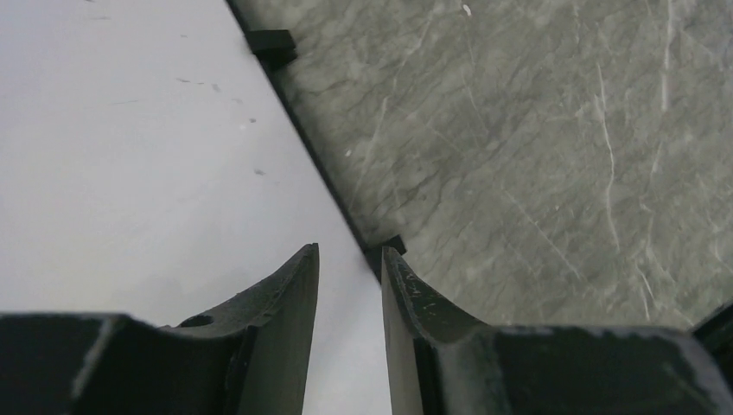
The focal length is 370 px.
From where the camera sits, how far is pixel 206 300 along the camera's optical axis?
0.19m

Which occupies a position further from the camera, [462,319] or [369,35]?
[369,35]

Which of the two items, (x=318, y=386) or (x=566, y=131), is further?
(x=566, y=131)

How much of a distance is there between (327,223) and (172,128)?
99mm

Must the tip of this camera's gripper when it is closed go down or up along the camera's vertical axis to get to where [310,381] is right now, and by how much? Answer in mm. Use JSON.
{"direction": "down", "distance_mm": 77}

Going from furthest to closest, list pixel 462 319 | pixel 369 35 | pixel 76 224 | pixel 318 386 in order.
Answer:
pixel 369 35
pixel 318 386
pixel 76 224
pixel 462 319

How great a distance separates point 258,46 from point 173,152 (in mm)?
82

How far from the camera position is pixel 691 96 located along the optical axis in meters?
0.26

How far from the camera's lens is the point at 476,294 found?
266mm

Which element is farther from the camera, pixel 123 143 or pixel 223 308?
pixel 123 143

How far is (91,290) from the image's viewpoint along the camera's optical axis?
0.540 ft

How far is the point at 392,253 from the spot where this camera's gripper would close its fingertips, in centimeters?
2.6

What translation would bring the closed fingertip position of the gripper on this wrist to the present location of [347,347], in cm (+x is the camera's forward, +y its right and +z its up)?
(7.0, -0.5, -6.3)

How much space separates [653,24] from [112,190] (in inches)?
13.96

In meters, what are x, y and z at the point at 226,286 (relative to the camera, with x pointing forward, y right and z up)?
(0.194, -0.072, -0.040)

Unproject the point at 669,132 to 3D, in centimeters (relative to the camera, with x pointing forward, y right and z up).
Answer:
(26.2, 21.6, 5.5)

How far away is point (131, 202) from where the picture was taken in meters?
0.18

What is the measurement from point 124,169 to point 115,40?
0.228 feet

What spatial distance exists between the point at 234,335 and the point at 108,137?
0.17 meters

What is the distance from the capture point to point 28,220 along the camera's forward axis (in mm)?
159

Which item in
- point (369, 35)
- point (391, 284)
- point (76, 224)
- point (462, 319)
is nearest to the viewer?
point (462, 319)

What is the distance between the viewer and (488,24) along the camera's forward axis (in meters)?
0.26

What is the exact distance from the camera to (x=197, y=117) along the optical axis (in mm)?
203

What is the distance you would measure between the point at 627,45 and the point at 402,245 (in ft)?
0.70

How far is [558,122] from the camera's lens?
0.26 meters

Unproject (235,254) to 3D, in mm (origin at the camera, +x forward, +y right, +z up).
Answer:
(199, -69, -24)

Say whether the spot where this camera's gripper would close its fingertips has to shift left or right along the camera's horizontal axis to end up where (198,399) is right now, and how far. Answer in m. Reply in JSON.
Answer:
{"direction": "left", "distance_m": 0.017}
